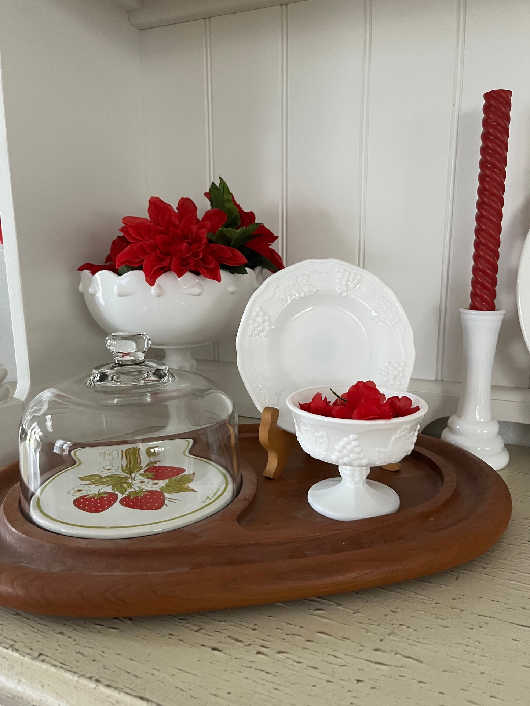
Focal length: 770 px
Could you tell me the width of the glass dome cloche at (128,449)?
15.7 centimetres
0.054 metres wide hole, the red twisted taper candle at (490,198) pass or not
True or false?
true
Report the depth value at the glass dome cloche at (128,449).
60.9 centimetres
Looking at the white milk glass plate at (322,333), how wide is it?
15.2 centimetres
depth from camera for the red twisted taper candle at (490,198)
69.9 centimetres
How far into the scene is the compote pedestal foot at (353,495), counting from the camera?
59.0 centimetres
